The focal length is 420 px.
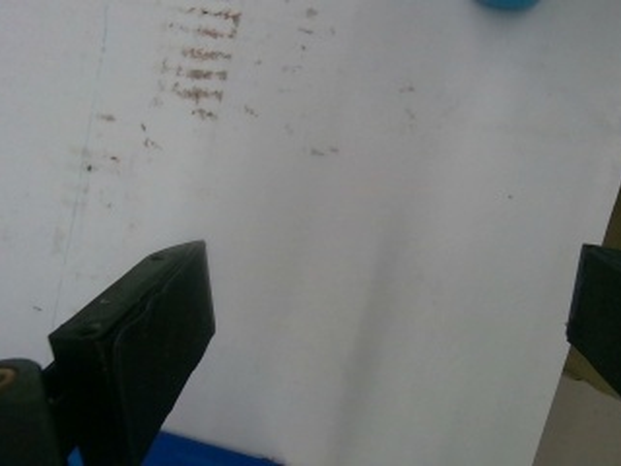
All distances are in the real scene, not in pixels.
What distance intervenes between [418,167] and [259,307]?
0.393 ft

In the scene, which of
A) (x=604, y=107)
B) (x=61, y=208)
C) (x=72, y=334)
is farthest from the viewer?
(x=61, y=208)

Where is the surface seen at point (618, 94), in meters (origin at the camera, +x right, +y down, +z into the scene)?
(0.160, -0.072, 0.204)

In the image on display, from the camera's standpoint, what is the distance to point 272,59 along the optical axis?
0.235 m

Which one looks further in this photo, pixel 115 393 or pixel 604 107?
pixel 604 107

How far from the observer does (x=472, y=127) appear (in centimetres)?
21.8

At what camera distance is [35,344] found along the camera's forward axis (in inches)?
10.78

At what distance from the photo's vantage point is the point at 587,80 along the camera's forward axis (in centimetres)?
20.6

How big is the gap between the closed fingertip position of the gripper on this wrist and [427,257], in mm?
124

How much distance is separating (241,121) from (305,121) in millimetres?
36

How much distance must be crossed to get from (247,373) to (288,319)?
0.042m

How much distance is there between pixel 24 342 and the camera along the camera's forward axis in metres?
0.275

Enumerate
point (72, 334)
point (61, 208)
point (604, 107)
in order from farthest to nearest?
point (61, 208) > point (604, 107) > point (72, 334)

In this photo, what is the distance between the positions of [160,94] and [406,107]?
0.458 feet

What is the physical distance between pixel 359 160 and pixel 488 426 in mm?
166

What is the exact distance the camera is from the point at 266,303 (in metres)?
0.246

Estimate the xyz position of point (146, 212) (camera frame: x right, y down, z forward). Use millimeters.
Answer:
(-95, -12, 254)

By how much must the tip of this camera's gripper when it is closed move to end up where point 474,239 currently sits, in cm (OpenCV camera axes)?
(7.0, -0.4, 11.0)

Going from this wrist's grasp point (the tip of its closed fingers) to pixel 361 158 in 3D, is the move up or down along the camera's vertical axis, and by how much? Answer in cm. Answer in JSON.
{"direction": "up", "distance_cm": 4.9}

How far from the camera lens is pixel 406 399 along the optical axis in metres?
0.236

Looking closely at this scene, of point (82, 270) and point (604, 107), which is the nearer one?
point (604, 107)

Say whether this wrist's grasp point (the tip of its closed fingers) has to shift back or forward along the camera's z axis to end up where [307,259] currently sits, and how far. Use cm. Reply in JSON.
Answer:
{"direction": "forward", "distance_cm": 12.8}

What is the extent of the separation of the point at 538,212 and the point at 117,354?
0.705ft

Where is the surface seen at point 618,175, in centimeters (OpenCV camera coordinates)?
(16.2, -3.0, 20.7)

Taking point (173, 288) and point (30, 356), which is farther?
point (30, 356)

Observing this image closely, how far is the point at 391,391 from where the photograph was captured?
237mm

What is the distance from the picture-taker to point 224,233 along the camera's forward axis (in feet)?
0.811
